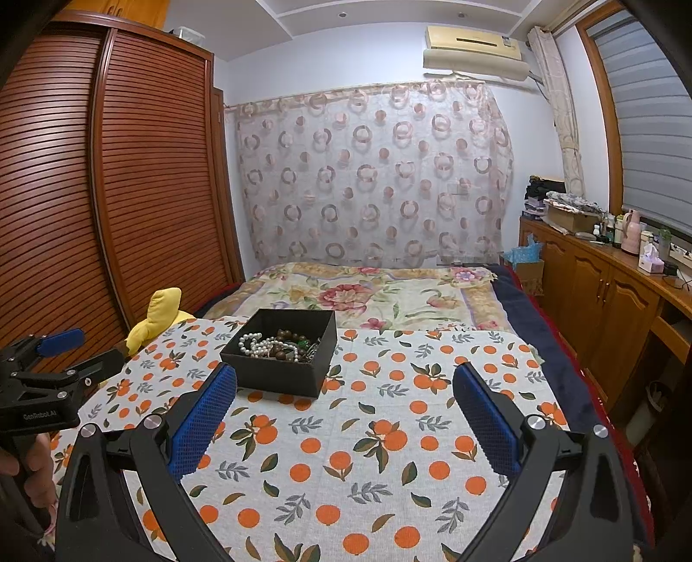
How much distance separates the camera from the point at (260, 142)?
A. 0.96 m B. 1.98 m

B

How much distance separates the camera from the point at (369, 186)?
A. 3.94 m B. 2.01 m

B

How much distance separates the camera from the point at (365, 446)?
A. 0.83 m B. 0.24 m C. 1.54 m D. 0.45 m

B

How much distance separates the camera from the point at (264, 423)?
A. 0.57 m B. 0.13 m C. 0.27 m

C

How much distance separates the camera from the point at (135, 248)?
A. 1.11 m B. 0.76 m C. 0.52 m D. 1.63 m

B

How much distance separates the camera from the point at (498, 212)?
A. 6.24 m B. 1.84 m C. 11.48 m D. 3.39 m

B

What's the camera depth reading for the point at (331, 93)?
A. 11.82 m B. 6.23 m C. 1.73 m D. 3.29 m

C

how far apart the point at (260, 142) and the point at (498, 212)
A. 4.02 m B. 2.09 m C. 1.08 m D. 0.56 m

B

